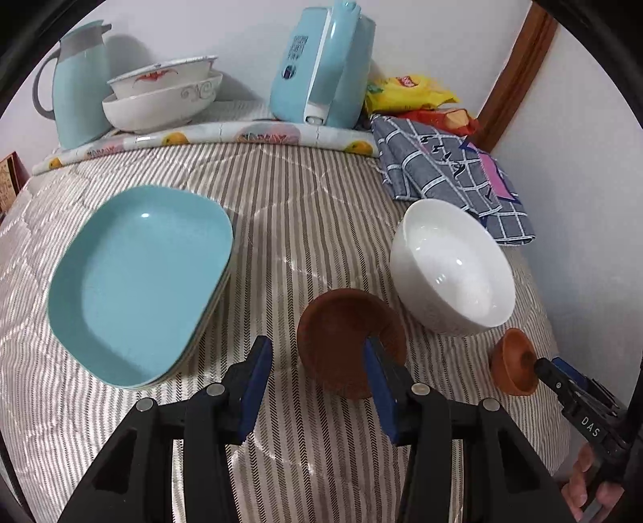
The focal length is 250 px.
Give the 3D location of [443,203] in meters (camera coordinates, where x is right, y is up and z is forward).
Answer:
(0.116, 0.070, 0.199)

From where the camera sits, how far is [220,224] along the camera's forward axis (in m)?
0.154

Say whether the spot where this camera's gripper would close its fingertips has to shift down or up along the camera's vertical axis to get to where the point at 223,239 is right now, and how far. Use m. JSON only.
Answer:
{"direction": "up", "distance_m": 0.062}

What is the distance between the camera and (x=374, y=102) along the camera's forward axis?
1.055ft

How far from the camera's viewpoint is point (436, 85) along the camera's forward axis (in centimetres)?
29.8

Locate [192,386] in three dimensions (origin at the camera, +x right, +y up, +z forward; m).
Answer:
(-0.082, -0.069, 0.137)

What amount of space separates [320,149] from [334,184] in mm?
75

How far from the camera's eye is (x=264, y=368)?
0.099 metres

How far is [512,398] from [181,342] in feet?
1.016

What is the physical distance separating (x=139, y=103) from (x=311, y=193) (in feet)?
0.830

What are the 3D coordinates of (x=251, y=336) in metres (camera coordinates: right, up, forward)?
(-0.046, -0.039, 0.165)

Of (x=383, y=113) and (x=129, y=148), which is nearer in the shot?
(x=129, y=148)

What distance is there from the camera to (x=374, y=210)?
260mm

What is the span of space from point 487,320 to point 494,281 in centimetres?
5.1

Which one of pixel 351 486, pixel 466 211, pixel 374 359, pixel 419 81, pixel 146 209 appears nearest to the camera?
pixel 374 359

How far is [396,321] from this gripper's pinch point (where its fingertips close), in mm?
62

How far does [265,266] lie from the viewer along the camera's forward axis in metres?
0.195

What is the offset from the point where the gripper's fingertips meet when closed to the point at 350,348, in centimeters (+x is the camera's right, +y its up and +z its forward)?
(2.3, -1.2, 3.4)

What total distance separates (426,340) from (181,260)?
0.674 feet

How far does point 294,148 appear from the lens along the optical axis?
29.1cm

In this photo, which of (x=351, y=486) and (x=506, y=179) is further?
(x=506, y=179)

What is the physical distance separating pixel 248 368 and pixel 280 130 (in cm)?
28.5

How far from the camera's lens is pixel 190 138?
246mm

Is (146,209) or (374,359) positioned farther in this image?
(146,209)

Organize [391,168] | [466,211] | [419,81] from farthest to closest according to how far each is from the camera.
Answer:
[419,81] > [391,168] > [466,211]

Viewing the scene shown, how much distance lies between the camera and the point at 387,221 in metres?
0.255

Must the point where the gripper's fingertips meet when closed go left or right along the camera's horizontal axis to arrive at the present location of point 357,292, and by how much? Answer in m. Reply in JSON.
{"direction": "right", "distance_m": 0.027}
